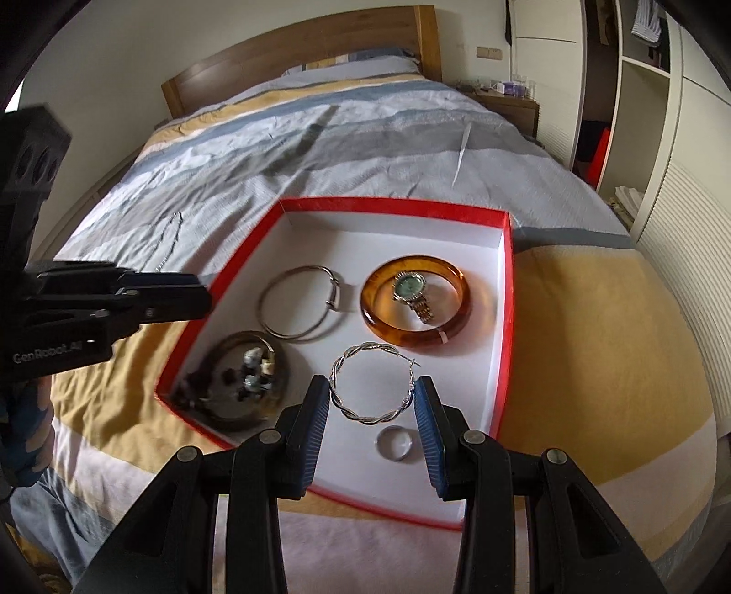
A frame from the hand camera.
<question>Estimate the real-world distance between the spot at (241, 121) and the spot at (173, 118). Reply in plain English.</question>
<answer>It comes to 122.6 cm.</answer>
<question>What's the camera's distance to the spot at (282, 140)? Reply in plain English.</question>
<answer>Looks like 48.0 cm.</answer>
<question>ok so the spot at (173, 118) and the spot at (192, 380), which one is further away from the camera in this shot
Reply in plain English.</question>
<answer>I'd go with the spot at (173, 118).</answer>
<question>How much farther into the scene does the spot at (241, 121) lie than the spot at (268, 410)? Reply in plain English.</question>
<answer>Depth difference is 68.3 cm.</answer>
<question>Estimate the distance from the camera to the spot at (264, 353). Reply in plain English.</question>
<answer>Maybe 17.8 cm.</answer>
